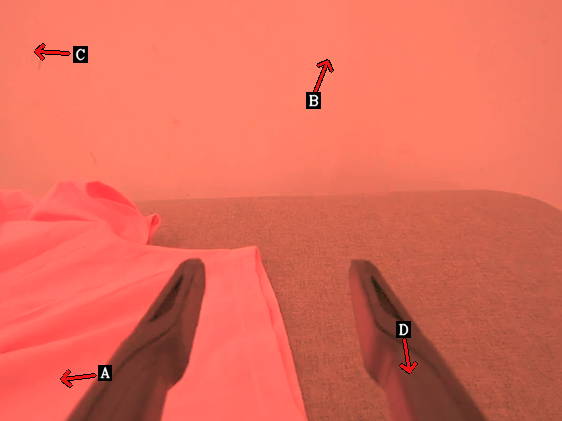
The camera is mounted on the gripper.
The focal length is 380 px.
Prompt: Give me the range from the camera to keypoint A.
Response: 20.0 centimetres.

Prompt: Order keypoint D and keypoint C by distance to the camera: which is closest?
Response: Keypoint D.

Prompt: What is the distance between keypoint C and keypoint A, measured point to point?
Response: 42.0 centimetres.

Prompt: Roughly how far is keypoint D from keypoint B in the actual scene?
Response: 45.6 centimetres.

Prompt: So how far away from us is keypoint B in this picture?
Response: 47.3 centimetres.

